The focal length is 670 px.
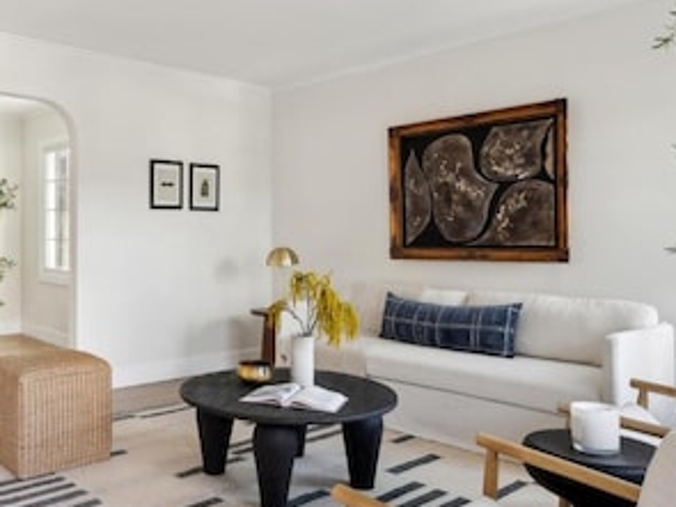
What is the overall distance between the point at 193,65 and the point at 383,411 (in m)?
3.30

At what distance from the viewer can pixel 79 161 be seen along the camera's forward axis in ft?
14.8

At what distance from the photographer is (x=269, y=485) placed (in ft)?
8.93

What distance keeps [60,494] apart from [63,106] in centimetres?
276

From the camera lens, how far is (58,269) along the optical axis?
654 cm

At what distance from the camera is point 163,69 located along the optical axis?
509 centimetres

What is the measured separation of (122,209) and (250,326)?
1.65 m

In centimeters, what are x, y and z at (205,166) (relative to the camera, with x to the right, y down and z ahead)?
(-112, -72, 544)

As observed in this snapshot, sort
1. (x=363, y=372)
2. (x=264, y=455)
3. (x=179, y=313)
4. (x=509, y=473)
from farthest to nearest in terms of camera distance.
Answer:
(x=179, y=313) > (x=363, y=372) > (x=509, y=473) > (x=264, y=455)

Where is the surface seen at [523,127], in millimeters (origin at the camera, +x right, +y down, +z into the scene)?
(1110, -790, 4548)

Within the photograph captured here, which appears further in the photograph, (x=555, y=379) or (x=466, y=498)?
(x=555, y=379)

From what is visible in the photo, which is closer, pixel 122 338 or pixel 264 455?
pixel 264 455

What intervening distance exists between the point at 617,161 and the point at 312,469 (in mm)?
2478

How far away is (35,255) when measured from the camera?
6.77 m

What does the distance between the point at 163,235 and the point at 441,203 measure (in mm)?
2066

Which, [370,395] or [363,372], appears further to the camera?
[363,372]

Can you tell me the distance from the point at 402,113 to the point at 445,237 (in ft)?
3.27

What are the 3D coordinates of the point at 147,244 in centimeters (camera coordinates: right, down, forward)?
(-147, -7, 498)

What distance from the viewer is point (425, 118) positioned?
5015 mm

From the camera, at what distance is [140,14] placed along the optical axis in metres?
3.90

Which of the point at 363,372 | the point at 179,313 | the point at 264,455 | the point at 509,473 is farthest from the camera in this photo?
the point at 179,313

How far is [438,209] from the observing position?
4911mm

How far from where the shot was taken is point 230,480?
3.05 m
